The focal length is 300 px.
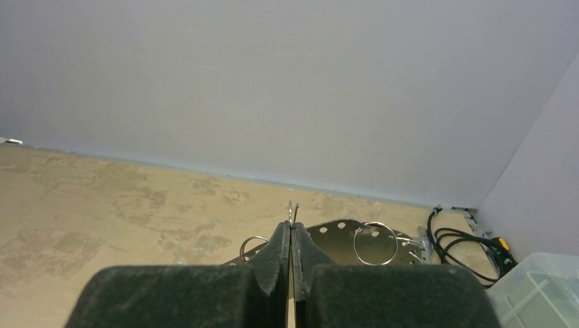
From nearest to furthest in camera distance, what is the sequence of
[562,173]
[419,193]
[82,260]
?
[82,260] < [562,173] < [419,193]

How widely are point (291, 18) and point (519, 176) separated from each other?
1.860 ft

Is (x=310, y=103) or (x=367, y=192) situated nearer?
(x=310, y=103)

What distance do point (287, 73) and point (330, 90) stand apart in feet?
0.304

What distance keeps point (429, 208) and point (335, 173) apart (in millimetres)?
240

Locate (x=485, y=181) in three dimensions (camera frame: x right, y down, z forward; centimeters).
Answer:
(44.3, 3.1, 68.6)

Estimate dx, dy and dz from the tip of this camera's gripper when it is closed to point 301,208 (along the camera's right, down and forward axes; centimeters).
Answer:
(1.5, 6.1, 48.9)

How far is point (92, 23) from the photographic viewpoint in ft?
1.837

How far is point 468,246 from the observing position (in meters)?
0.604

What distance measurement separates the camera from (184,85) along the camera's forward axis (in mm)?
614

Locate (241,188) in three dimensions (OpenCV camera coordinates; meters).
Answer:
(-0.121, 0.045, 0.669)

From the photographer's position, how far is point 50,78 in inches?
24.63

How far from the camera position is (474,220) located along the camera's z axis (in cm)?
71.6

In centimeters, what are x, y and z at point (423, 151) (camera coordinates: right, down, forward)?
(28.5, -3.7, 65.6)

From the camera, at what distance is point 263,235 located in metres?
0.560

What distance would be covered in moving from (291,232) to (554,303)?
1.022ft

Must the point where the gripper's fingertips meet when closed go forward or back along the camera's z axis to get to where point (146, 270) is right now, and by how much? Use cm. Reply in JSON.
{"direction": "back", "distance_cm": 11.3}

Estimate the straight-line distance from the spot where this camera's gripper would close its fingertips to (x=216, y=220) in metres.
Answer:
0.458

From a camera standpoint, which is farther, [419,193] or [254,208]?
[419,193]

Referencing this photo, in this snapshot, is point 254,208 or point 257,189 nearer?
point 254,208

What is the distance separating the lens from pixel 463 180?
68.8 cm

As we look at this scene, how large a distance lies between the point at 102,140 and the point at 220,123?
0.298 metres

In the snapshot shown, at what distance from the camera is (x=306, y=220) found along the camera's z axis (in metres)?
0.612

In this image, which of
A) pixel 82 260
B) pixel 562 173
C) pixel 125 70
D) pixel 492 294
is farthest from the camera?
pixel 125 70

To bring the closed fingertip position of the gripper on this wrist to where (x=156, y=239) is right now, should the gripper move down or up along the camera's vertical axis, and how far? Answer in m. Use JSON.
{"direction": "down", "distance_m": 0.099}

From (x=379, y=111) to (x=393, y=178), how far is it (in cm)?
17.3

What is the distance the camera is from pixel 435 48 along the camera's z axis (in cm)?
54.2
